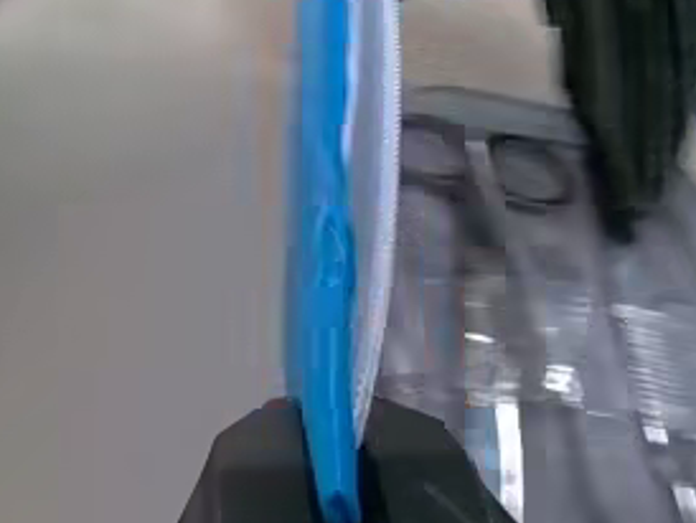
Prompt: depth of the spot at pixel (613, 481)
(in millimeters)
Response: 190 millimetres.

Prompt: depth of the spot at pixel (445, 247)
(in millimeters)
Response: 223 millimetres.

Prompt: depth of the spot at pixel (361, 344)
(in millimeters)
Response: 82 millimetres.

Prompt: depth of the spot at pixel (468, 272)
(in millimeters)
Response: 219 millimetres.

